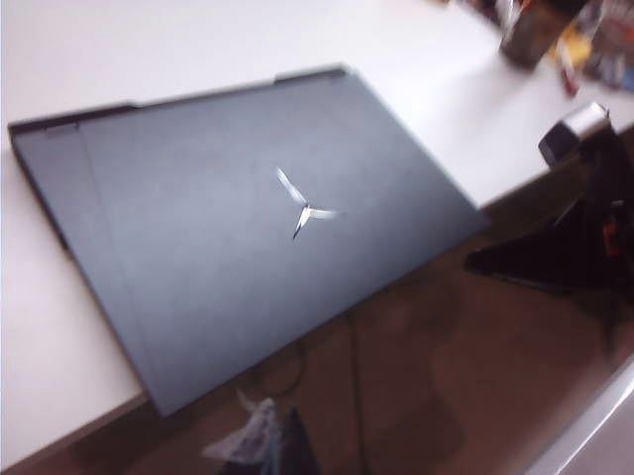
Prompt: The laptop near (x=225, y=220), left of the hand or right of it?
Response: Left, as far as I can tell.

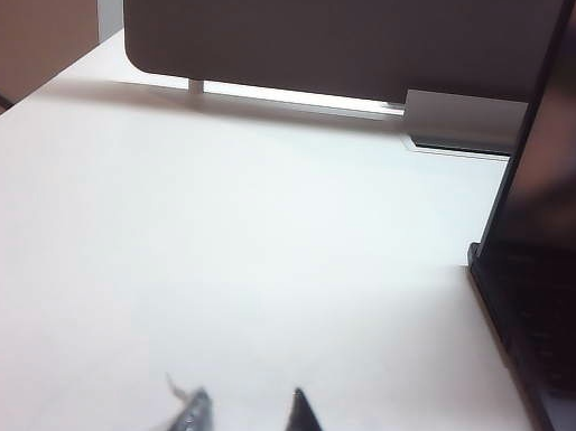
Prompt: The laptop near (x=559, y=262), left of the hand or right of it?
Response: Right, as far as I can tell.

